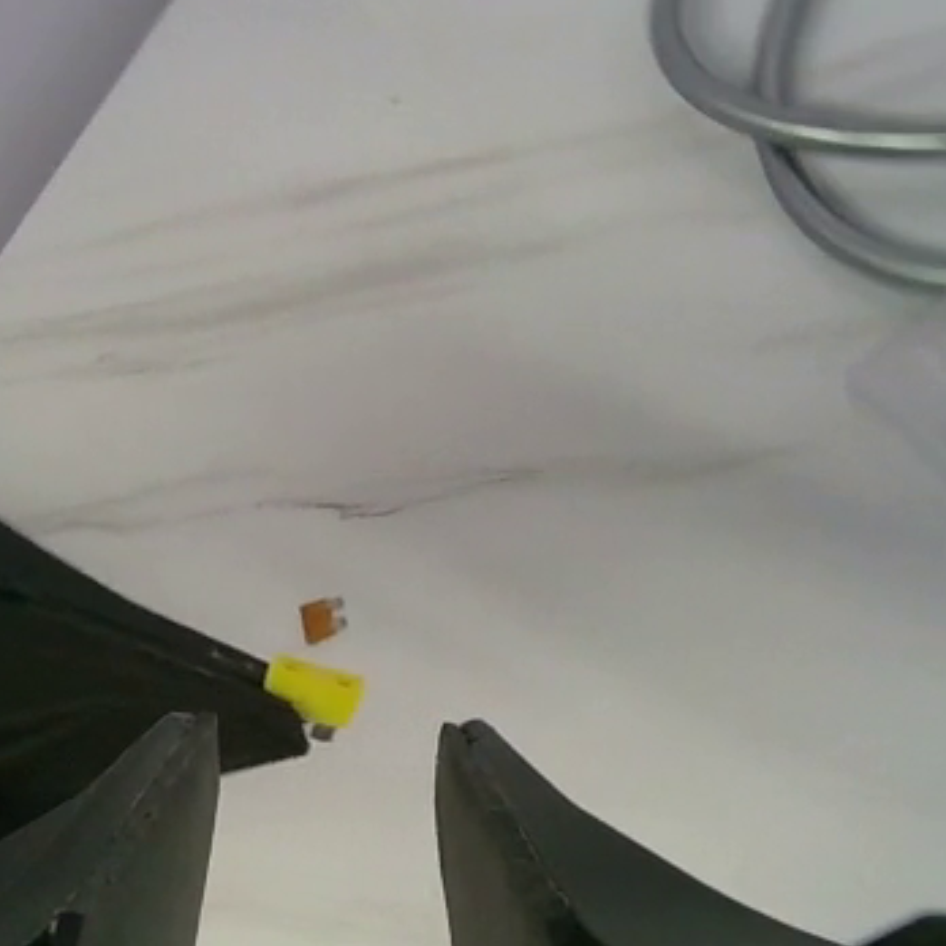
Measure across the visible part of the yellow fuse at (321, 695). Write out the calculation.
Real span ~ 1.9 cm
Edge pixels: (267, 679), (358, 707)
Span in pixels = sqrt((358 - 267)**2 + (707 - 679)**2) = 95 px
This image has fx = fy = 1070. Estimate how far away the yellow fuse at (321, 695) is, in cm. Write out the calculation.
Depth = focal length * real span / span in pixels = 1070 * 1.9 / 95 = 21.4 cm
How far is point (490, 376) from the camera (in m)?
0.467
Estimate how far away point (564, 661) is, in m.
0.401
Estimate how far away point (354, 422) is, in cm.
49.8
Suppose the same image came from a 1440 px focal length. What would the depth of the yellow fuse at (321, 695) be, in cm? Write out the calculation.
Depth = focal length * real span / span in pixels = 1440 * 1.9 / 95 = 28.8 cm
